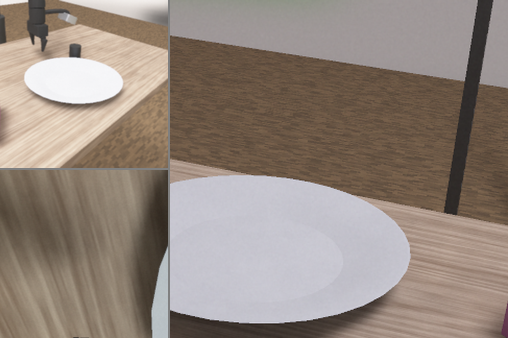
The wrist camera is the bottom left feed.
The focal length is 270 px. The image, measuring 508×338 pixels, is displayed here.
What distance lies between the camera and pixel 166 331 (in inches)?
5.50

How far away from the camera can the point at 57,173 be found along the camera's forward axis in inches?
4.57

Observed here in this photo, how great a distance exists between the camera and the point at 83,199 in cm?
12.3

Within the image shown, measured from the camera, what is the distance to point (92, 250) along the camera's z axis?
13.7 cm

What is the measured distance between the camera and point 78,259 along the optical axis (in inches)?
5.46

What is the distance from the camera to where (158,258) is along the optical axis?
0.471 ft

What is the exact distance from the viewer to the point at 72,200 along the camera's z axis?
0.404ft

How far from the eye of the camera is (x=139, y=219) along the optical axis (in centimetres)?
13.1

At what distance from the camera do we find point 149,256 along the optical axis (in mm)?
142
